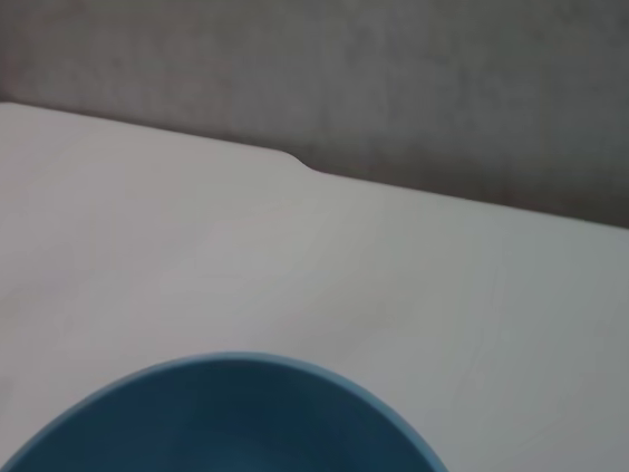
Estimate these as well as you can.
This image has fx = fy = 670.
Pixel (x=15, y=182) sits fifty-nine centimetres from the camera.
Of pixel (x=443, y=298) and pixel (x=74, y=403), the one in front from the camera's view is pixel (x=74, y=403).
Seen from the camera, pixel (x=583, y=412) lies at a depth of thirty-four centimetres.
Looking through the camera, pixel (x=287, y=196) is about fifty-four centimetres away.
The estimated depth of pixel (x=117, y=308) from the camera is forty-three centimetres.
